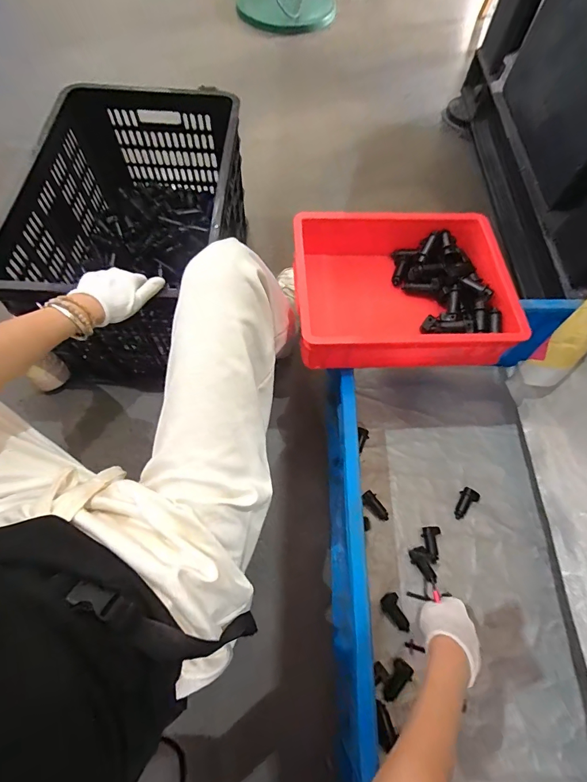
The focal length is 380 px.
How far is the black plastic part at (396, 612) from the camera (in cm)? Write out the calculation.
Edge pixels: (389, 592), (406, 633)
True size ≈ 7.6 cm
Apparent size = √((406 − 389)² + (633 − 592)²) = 44 px
Depth = focal length × true size / apparent size = 380 × 7.6 / 44 = 65.6 cm
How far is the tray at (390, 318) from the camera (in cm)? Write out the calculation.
Edge pixels: (295, 293), (517, 293)
True size ≈ 37.7 cm
Apparent size = 517 − 295 = 222 px
Depth = focal length × true size / apparent size = 380 × 37.7 / 222 = 64.5 cm
